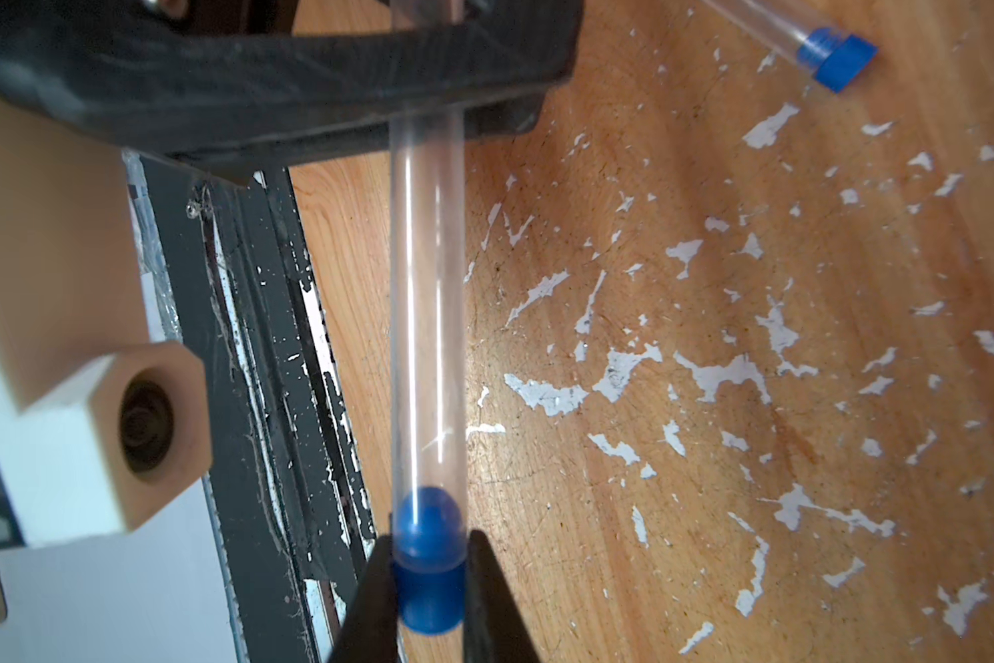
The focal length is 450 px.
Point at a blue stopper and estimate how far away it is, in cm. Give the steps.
Position in the image: (430, 542)
Edges: (394, 560), (464, 560)
Span in pixels = 464 − 394 = 70 px
True span ≈ 1.3 cm
Depth = focal length × true span ÷ span in pixels = 450 × 1.3 ÷ 70 = 8.4 cm
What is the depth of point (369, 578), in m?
0.08
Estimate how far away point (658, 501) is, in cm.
19.7
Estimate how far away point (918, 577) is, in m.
0.16
